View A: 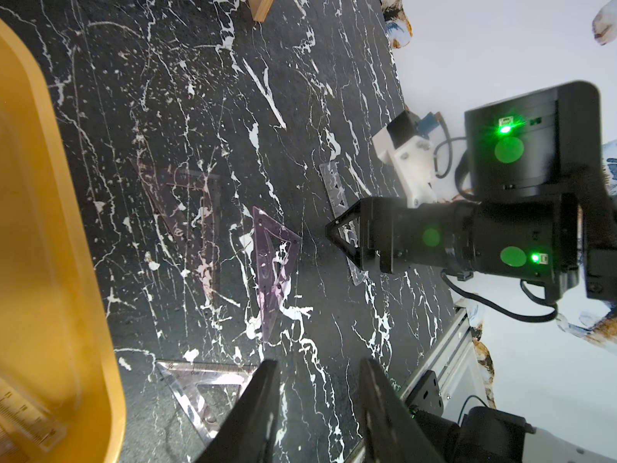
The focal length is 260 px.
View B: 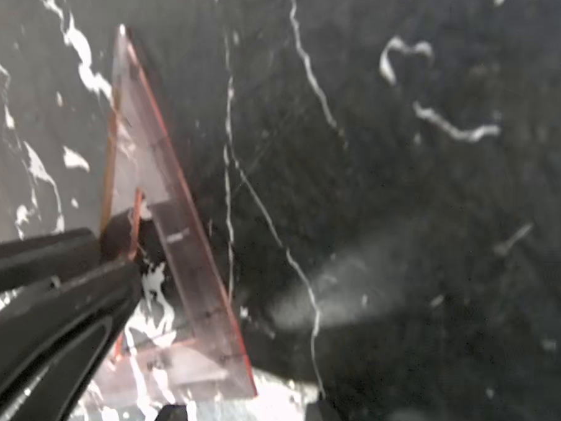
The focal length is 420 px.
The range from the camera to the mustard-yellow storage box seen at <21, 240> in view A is 16 cm.
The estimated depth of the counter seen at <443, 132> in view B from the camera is 7 cm.
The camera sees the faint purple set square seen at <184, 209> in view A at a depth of 23 cm.
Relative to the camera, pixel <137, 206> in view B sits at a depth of 11 cm.
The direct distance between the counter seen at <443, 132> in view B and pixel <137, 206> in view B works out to 8 cm.
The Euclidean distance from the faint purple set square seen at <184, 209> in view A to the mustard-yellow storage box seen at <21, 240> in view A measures 9 cm.
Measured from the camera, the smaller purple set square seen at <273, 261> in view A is 27 cm away.
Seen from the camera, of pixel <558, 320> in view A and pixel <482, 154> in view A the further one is pixel <558, 320> in view A.
